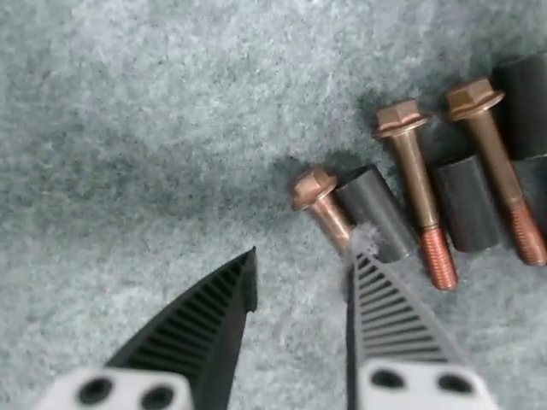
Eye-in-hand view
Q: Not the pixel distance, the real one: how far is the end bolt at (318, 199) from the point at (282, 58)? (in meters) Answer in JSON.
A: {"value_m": 0.054}
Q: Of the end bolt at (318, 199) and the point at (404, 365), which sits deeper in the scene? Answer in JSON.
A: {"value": "end bolt at (318, 199)"}
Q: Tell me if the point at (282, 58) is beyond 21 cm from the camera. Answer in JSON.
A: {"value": false}
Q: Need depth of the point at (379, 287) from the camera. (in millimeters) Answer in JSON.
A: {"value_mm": 107}
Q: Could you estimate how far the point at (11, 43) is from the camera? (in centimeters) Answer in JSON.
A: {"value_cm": 14.4}
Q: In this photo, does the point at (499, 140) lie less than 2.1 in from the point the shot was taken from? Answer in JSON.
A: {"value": false}
